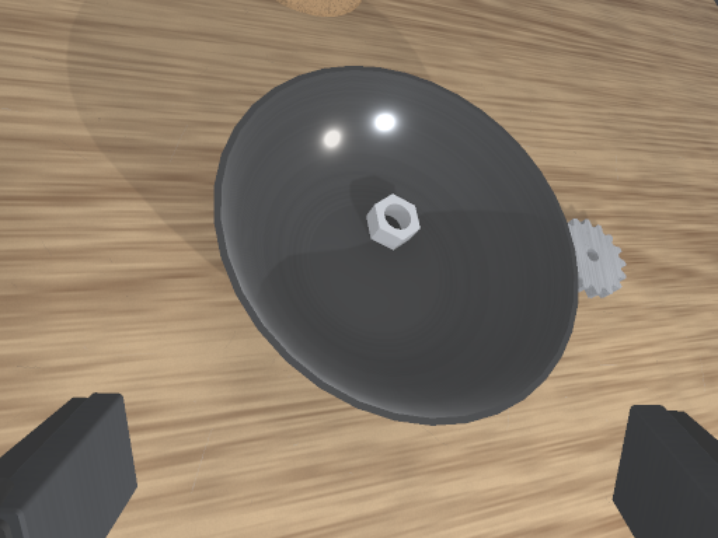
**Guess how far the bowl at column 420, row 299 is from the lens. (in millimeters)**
289mm

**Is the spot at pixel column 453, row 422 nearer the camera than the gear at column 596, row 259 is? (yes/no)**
yes

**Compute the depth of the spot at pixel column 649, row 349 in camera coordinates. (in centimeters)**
34.2cm

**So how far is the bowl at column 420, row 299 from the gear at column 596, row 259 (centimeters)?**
14.3cm

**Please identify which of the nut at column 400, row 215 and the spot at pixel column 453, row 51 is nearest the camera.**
the nut at column 400, row 215

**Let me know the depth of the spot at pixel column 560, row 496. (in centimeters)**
27.6cm

